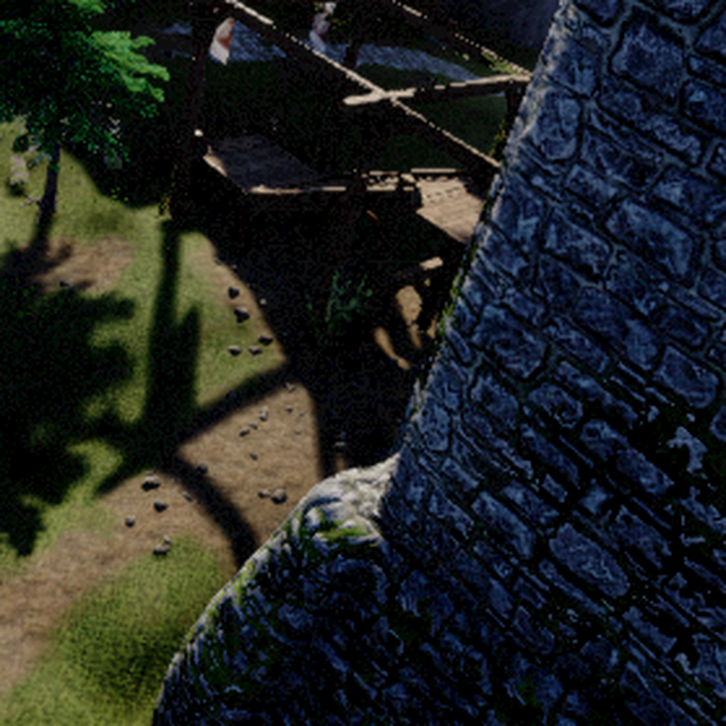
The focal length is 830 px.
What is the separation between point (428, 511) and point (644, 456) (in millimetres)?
2963

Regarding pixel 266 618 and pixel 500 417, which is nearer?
pixel 500 417

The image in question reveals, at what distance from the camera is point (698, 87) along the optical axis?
6061mm

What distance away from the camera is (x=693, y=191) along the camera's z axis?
20.9 feet

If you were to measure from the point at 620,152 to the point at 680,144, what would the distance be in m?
0.51

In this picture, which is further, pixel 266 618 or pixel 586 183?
pixel 266 618

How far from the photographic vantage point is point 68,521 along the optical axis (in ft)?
52.8

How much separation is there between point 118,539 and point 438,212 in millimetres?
10028

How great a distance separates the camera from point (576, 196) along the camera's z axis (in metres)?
7.08

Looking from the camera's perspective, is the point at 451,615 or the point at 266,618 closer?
the point at 451,615

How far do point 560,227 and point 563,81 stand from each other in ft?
4.15

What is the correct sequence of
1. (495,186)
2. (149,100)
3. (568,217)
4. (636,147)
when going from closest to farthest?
(636,147) < (568,217) < (495,186) < (149,100)

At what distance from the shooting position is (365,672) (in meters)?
10.6

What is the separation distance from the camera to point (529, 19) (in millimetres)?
49773

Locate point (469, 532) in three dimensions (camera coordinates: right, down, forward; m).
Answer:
(1.20, 1.81, 9.35)

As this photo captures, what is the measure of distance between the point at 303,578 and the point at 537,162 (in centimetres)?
598

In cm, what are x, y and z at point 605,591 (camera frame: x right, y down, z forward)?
(238, 218, 830)

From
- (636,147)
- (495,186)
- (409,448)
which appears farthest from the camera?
(495,186)

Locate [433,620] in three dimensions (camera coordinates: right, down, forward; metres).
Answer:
(0.83, 2.89, 9.86)

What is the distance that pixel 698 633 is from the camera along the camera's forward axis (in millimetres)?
7704

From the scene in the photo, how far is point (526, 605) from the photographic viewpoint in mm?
9098

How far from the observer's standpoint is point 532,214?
7453 mm

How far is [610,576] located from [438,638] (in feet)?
8.22
